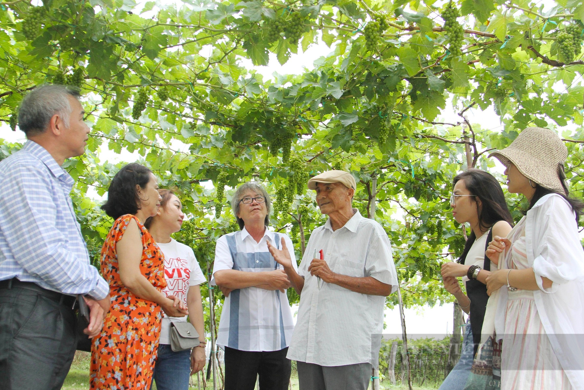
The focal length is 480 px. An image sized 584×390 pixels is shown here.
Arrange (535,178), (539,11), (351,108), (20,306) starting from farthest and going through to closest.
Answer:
1. (351,108)
2. (539,11)
3. (535,178)
4. (20,306)

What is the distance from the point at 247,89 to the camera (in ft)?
12.5

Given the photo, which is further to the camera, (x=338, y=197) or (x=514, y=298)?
(x=338, y=197)

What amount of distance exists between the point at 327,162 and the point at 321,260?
225cm

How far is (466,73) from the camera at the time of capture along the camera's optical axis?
305 cm

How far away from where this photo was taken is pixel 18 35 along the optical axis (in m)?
3.19

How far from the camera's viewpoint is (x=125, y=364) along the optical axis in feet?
7.61

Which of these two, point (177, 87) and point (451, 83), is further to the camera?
point (177, 87)

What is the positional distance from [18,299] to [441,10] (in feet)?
8.61

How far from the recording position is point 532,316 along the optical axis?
2.05 meters

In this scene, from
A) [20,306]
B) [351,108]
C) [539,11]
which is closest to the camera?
[20,306]

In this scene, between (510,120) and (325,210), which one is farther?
(510,120)

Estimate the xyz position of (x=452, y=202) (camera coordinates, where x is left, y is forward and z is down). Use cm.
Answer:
(-95, 285, 4)

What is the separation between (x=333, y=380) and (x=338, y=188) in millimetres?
1231

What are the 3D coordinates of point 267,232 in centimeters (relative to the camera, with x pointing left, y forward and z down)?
(19, 377, 29)

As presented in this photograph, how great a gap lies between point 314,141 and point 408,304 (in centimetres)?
1461

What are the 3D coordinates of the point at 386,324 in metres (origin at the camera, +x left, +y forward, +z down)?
(-3.90, 19.85, 5.34)

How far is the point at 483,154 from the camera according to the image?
5.58m

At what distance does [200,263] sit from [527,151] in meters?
7.98

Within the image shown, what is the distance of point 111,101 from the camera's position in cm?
438

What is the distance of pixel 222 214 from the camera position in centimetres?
874

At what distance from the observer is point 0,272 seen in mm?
1862

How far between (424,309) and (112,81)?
22.9 metres
